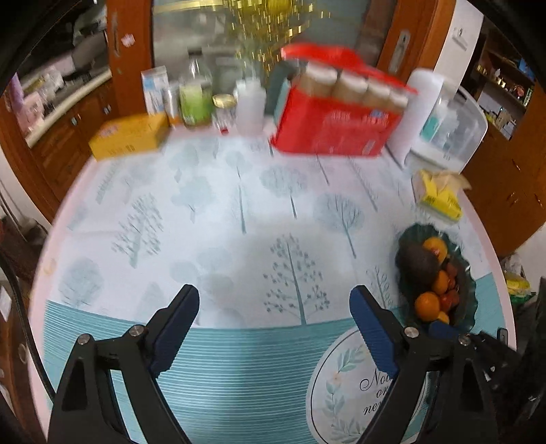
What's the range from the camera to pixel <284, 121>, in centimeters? Around 34.1 centimeters.
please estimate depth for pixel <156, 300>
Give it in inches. Around 8.5 inches.
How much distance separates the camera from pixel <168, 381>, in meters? Around 0.167 meters.
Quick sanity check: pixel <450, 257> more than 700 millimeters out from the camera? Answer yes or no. No.
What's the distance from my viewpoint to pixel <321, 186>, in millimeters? Around 363 millimeters.
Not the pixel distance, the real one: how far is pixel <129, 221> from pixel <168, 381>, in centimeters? Around 23.1 centimeters.
